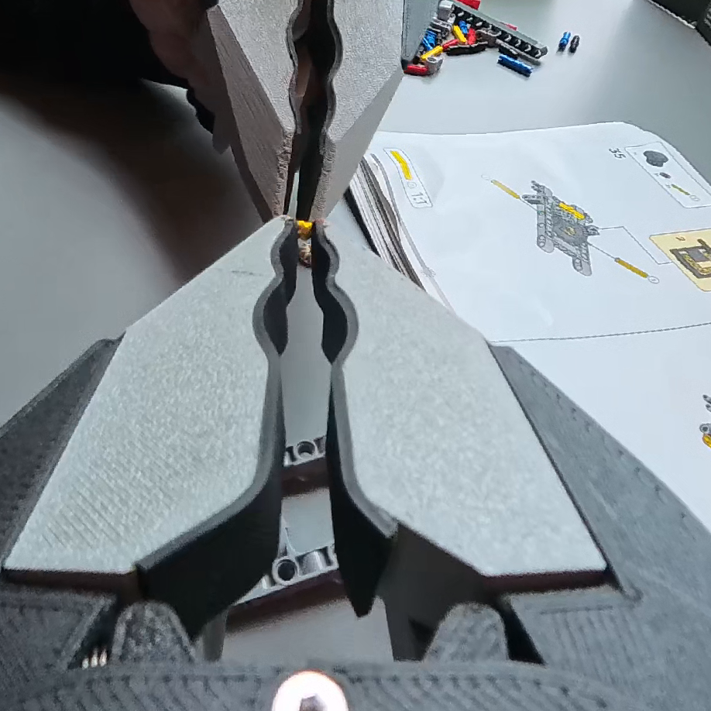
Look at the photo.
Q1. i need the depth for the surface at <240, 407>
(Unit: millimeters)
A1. Approximately 85 millimeters

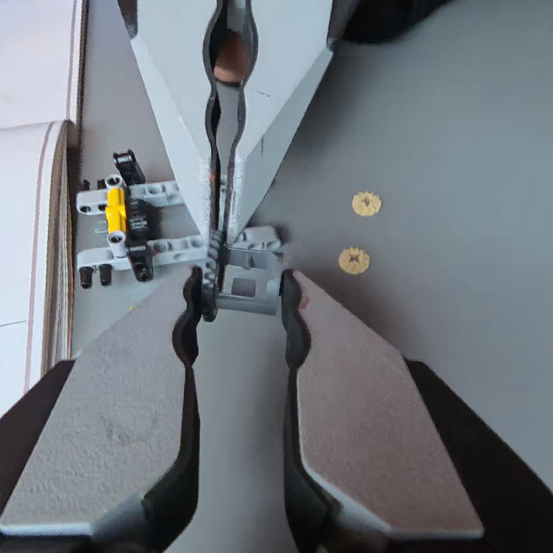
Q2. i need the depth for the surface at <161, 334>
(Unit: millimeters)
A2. Approximately 99 millimeters

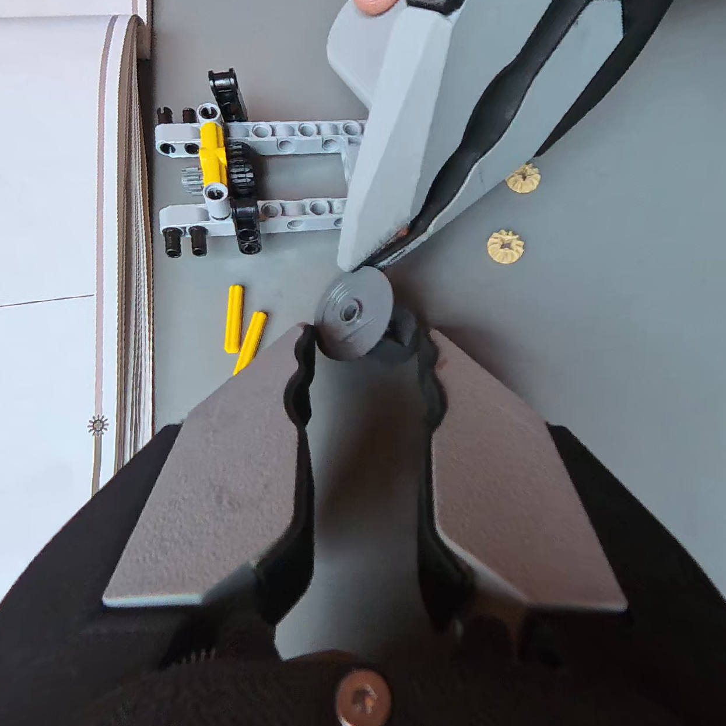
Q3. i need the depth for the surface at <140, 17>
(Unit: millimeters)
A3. Approximately 193 millimeters

